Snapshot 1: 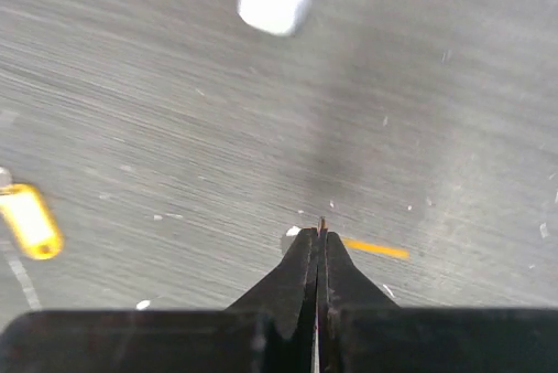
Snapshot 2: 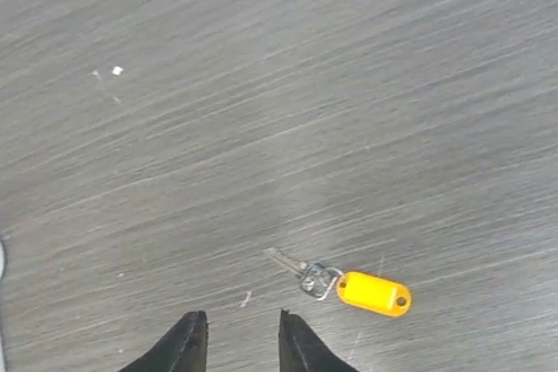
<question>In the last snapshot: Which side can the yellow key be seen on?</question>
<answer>Right.</answer>
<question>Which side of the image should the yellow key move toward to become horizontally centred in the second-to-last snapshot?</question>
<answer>Right.</answer>
